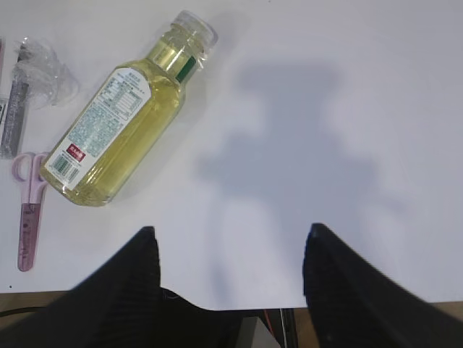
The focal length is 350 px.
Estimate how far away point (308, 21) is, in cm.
36.4
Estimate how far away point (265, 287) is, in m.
0.336
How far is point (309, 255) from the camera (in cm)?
11.3
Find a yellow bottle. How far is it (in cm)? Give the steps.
Position in the image: (103, 146)
Edges: (65, 196), (201, 20)
Size in the image = sqrt((201 - 65)^2 + (196 - 20)^2) = 222 px
Real size: about 20.1 cm
Distance = focal length * real size / size in the image = 350 * 20.1 / 222 = 31.7 cm
